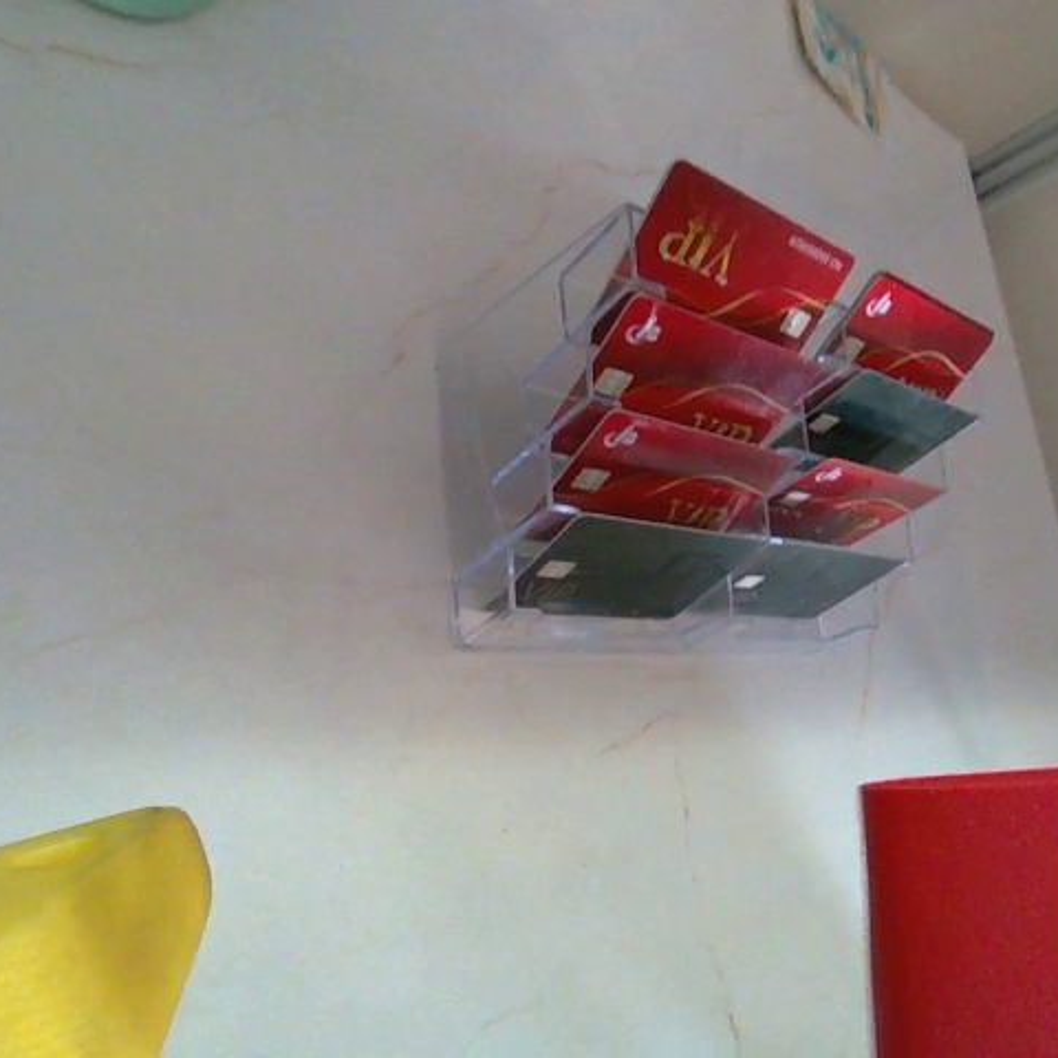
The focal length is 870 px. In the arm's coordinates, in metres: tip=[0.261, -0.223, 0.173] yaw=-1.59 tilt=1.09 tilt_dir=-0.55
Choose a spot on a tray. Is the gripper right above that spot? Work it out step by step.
Tray: at (494, 419)
Where the gripper would land: (159, 885)
Error right in the image ~ 0.079 m
Error up in the image ~ 0.154 m
Image right, in the arm's axes = (cos(yaw), sin(yaw)) = (cos(-1.59), sin(-1.59)) = (-0.019, -1.000)
Image up, in the arm's axes = (-sin(yaw), cos(yaw)) = (1.000, -0.019)
Move = error right * image right + error up * image up = 0.079 * (-0.019, -1.000) + 0.154 * (1.000, -0.019) = (0.152, -0.082) m
New position = tip + move = (0.261, -0.223) + (0.152, -0.082) = (0.413, -0.305) m
Distance to move = sqrt(0.152**2 + (-0.082)**2) = 0.173 m
Lined up (within 0.02 m)? 0.173 >= 0.02, so no
